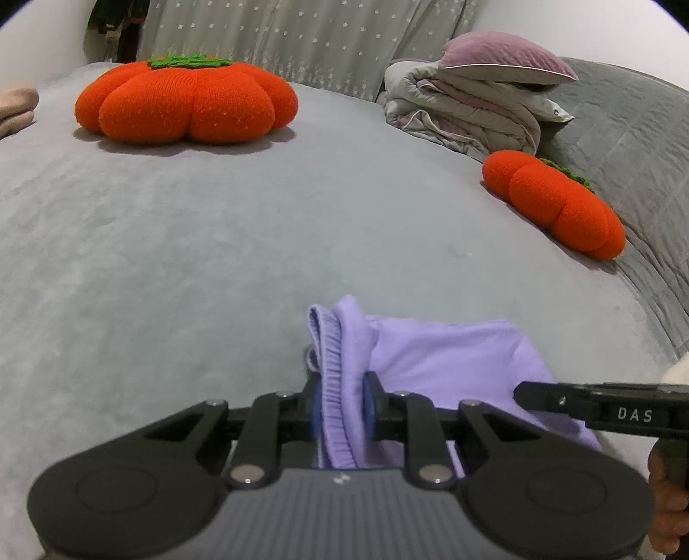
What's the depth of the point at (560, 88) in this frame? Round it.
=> approx. 33 in
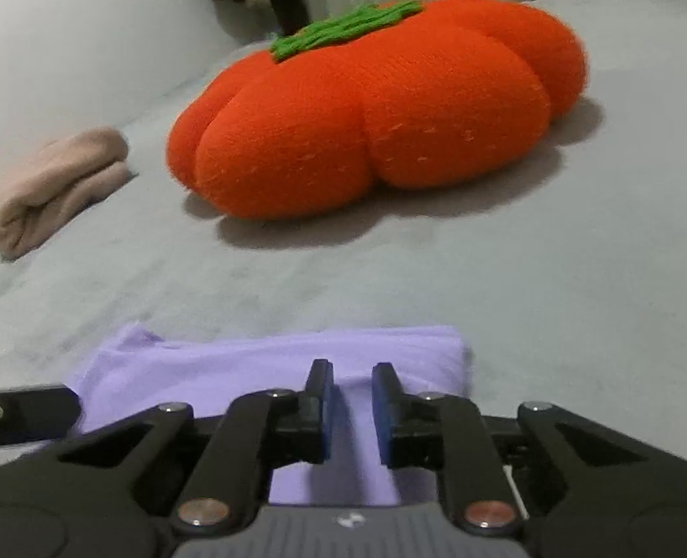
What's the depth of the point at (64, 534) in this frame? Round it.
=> approx. 2 in
